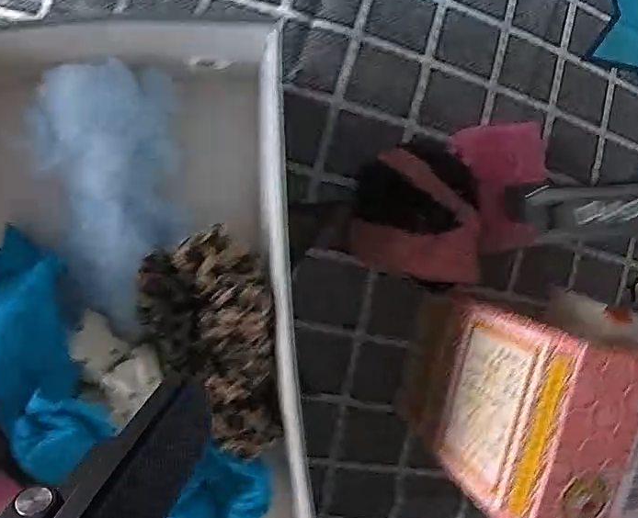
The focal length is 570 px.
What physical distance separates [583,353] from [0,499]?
0.25 m

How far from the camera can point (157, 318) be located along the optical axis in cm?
23.4

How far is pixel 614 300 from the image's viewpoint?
337 mm

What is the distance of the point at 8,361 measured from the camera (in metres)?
0.21

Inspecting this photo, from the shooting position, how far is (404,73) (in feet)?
0.97

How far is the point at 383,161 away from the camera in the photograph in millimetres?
267

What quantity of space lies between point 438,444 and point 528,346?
8.1cm

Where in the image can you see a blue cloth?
[29, 354]

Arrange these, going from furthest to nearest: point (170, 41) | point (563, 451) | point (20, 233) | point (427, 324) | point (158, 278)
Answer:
point (427, 324) > point (20, 233) > point (158, 278) > point (170, 41) > point (563, 451)

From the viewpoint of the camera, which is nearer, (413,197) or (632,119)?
(413,197)

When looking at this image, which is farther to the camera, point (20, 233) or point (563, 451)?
point (20, 233)

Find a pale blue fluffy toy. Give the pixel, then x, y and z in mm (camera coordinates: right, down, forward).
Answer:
(102, 162), at (-94, -39, 227)

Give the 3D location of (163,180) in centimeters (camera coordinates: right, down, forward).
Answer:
(-7.4, -3.5, 25.6)

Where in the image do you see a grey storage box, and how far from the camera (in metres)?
(286, 326), 0.202 metres

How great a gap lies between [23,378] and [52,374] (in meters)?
0.01

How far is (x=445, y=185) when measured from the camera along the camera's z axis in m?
0.26

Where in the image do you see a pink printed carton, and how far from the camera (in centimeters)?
[552, 435], 17.3 centimeters

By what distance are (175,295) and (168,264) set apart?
0.01 m

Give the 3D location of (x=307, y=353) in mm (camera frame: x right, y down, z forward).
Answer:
(-7, 51, 305)

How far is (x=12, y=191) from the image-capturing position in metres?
0.26

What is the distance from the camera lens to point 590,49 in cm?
31.5
